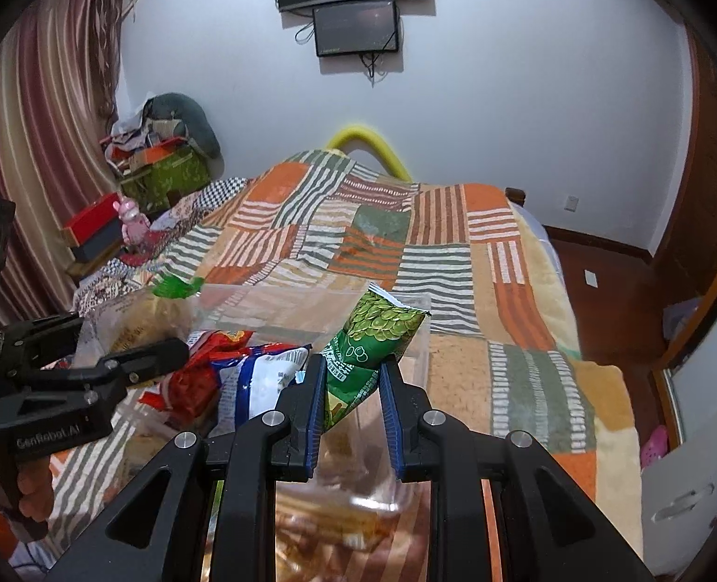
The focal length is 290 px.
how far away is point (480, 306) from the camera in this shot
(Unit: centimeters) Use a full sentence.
Along the camera's viewing axis, point (480, 306) is 37.3 centimetres out.
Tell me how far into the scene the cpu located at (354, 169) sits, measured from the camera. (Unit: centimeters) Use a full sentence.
No cpu in view, so I can't say.
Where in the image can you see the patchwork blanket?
(450, 264)
